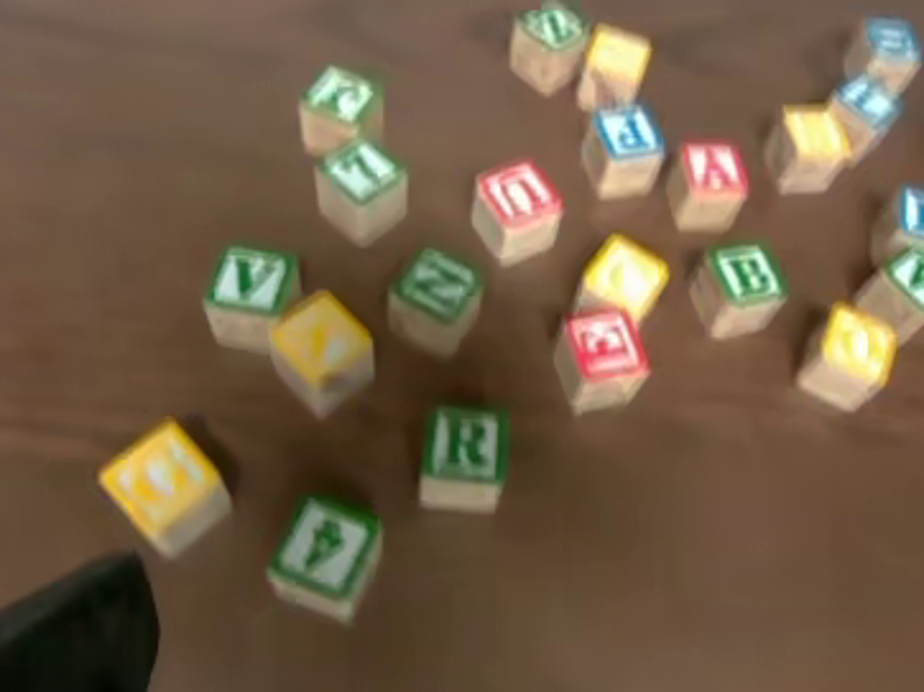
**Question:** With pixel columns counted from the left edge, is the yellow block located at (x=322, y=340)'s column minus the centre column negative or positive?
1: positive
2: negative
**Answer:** 2

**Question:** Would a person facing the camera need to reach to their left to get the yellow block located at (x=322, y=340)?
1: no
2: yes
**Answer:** 1

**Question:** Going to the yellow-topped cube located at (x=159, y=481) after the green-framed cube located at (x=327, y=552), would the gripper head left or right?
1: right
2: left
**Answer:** 2

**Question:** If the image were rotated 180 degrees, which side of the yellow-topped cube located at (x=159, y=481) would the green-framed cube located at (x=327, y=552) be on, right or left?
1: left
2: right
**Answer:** 1

